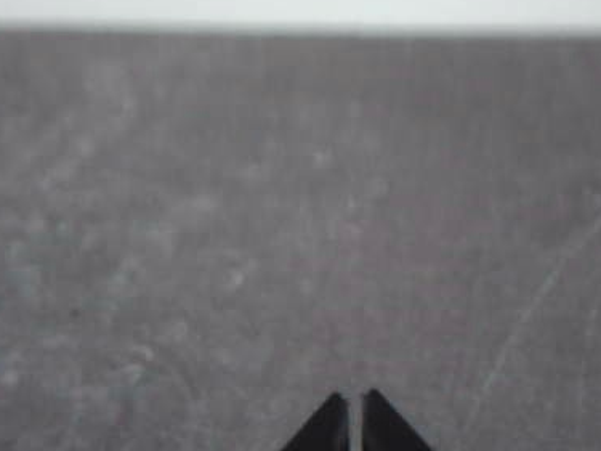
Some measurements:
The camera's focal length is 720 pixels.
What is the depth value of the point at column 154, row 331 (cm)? 32.5 cm
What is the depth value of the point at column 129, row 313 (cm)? 33.8 cm
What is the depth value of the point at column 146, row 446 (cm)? 26.9 cm
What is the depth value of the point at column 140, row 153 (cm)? 48.4 cm
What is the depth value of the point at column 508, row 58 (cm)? 62.1 cm
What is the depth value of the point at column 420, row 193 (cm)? 42.4 cm
